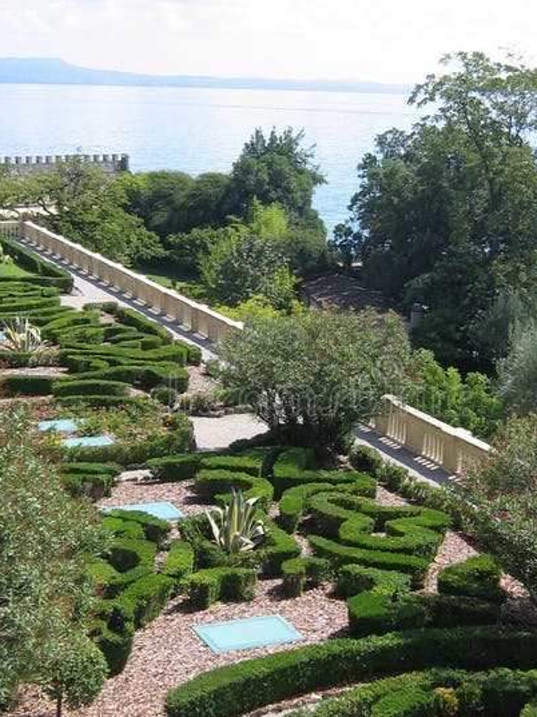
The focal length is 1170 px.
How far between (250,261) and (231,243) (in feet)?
8.97

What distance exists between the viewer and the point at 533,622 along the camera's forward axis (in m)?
13.6

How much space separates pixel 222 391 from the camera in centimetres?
2020

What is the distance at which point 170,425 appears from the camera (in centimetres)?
2104

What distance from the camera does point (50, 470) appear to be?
10740mm

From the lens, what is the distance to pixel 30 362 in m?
25.0

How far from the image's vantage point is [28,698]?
11.4 m

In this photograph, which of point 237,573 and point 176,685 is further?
point 237,573

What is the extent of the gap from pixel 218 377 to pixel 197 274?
4083 cm

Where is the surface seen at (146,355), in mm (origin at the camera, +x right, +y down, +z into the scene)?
(-2650, -55, 25489)

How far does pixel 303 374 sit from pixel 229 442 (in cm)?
265

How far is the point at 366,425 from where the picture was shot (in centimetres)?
2091

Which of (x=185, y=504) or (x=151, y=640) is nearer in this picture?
(x=151, y=640)

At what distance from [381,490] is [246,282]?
2312cm

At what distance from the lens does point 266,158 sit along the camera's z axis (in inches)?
2708

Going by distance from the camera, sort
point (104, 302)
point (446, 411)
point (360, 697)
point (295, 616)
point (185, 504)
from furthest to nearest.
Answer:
point (104, 302) → point (446, 411) → point (185, 504) → point (295, 616) → point (360, 697)

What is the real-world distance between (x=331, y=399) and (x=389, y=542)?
423 centimetres

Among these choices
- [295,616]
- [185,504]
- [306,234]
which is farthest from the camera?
[306,234]

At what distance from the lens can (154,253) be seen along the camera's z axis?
57.6 m

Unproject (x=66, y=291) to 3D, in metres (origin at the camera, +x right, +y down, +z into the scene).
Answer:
(-5.83, -1.92, 33.99)

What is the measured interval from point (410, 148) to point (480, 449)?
3456cm

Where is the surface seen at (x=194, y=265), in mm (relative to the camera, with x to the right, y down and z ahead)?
(-3808, -4813, 60468)

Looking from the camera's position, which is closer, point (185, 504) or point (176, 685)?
point (176, 685)
